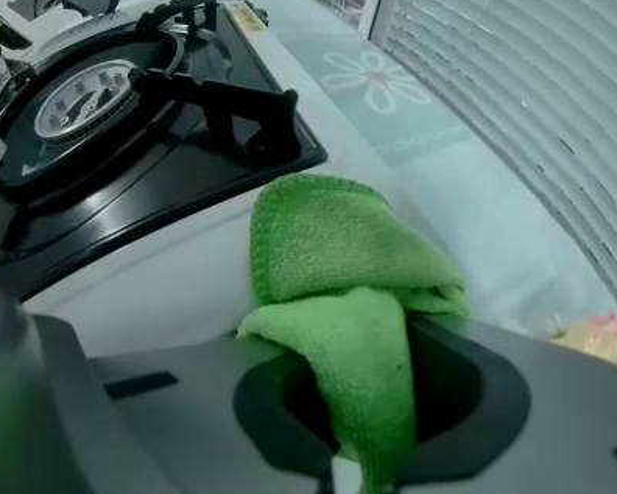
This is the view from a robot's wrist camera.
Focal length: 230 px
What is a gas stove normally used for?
Cooking food
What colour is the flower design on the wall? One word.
White
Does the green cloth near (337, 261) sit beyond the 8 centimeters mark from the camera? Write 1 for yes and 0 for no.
1
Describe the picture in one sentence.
A gripper holds a green cloth over a white counter beside a black gas stove, with a pale patterned wall and slatted blinds to the right.
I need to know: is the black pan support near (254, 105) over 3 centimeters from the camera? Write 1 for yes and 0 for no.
1
